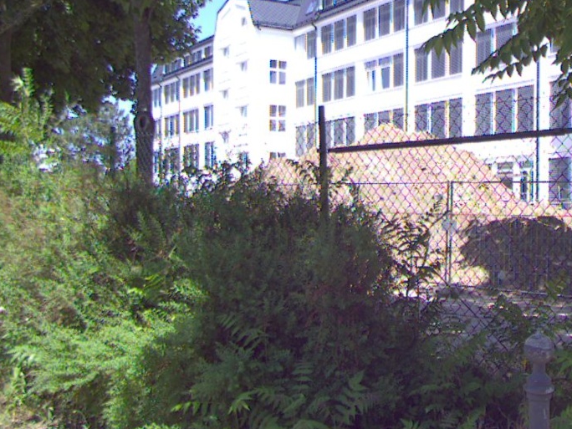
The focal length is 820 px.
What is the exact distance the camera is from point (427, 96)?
2213 inches

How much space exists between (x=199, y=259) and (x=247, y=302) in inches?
15.6

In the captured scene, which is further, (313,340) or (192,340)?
(192,340)

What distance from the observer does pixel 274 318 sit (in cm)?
484

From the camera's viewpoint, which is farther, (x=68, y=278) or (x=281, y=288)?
(x=68, y=278)

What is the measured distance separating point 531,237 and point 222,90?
6445 cm

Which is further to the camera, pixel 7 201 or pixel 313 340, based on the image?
pixel 7 201

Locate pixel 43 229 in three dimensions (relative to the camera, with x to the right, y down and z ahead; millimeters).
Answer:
(-1700, 103, 6095)

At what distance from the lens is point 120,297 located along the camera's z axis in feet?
18.5

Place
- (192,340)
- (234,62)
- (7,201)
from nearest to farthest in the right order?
1. (192,340)
2. (7,201)
3. (234,62)

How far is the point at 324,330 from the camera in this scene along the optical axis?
4.65 m

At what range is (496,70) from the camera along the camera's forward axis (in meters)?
3.76

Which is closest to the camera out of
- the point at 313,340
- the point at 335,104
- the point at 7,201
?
the point at 313,340

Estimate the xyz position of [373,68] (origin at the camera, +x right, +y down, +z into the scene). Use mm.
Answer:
(6720, -10596, 62211)

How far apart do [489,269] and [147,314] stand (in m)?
11.4

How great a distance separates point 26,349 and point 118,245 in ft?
3.65

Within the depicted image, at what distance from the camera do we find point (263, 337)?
4924 mm

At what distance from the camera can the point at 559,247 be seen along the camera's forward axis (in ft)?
50.8

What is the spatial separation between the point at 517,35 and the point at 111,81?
16249 mm

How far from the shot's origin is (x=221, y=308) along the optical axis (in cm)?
490

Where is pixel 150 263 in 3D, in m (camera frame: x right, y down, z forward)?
(-0.88, 0.31, 5.57)

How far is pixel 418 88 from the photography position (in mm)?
56885

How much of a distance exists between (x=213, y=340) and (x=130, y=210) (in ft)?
3.56
